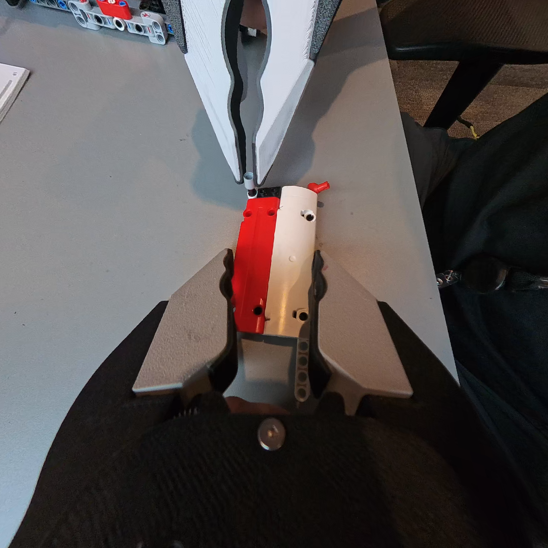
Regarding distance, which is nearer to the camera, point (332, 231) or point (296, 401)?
point (296, 401)

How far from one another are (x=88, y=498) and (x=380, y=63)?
318mm

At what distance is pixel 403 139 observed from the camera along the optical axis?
0.19 meters

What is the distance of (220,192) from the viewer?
0.17 meters

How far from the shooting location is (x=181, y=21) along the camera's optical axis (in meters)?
0.11

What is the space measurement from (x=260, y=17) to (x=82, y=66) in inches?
5.83

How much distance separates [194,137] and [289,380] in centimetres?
18.6

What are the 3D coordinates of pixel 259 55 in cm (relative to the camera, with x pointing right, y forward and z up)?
(-1.3, 20.2, 19.2)

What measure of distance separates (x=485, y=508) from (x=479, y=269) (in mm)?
200

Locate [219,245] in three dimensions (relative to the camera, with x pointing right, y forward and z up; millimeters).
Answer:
(-37, 156, 20)

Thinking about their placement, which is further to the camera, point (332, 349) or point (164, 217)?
point (164, 217)

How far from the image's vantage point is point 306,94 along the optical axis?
0.642 ft

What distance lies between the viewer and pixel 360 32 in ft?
0.72

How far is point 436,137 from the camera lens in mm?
308

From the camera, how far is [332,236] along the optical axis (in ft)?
0.54

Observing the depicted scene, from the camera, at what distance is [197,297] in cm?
9.4

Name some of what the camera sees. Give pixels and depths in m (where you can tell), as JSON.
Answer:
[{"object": "grey-and-red lego build", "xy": [118, 17], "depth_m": 0.183}, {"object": "red-and-white lego assembly", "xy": [274, 261], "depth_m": 0.137}, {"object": "grey holed beam", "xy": [303, 367]}]
